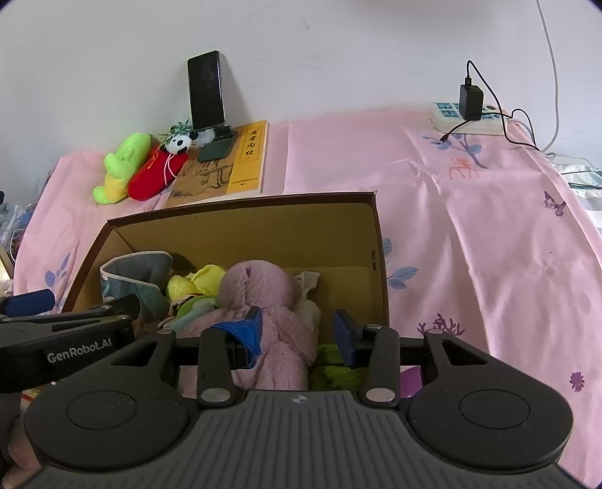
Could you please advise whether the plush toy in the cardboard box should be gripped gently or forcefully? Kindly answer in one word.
Gently
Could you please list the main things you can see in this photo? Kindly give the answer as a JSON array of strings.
["robot gripper", "cardboard box", "pink plush toy", "book", "phone on a stand", "small panda figure", "green and yellow plush toy", "red plush item", "power strip", "black plug adapter", "cables", "pink patterned tablecloth"]
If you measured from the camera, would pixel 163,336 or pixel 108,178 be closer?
pixel 163,336
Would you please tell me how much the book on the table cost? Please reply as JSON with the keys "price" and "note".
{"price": null, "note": "Sorry, the price of the book can't be told from this photo."}
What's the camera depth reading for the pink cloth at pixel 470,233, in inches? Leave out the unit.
12.4
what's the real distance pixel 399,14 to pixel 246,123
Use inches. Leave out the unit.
16.3
